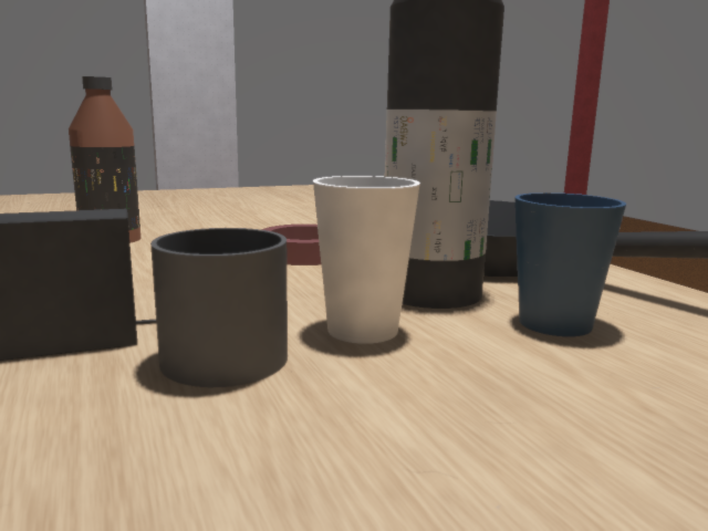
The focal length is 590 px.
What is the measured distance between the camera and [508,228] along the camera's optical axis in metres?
0.74

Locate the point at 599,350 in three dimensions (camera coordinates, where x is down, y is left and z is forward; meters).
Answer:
(0.057, -0.165, 0.396)

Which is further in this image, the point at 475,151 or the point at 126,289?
the point at 475,151

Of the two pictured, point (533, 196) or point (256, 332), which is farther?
point (533, 196)

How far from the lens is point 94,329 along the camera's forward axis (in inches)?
14.79

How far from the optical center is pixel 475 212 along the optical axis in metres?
0.46

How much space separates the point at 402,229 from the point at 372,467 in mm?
167

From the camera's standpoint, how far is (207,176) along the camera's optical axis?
7.350 ft

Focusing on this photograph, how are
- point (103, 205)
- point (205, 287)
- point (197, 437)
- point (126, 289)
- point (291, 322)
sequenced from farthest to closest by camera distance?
point (103, 205) > point (291, 322) > point (126, 289) > point (205, 287) > point (197, 437)

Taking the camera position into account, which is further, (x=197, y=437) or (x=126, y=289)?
(x=126, y=289)

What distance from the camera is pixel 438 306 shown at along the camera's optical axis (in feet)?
1.55

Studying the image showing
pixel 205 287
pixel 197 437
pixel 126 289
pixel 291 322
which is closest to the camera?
pixel 197 437

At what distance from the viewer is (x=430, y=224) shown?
0.46 m

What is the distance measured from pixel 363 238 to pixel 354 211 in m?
0.02

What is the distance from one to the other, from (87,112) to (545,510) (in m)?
0.61

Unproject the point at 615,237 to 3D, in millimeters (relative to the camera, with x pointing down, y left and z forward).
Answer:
(-19, -180, 404)

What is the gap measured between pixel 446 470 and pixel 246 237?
0.661 feet

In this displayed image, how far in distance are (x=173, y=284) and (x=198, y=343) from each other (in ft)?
0.12

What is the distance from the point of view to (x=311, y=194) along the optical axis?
1.12 meters

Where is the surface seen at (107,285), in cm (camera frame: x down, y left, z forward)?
(1.3, 15.6, 37.2)

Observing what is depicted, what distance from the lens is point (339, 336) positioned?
40.4cm

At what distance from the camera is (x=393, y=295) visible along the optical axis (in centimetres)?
39.5

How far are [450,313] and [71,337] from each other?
27.1cm
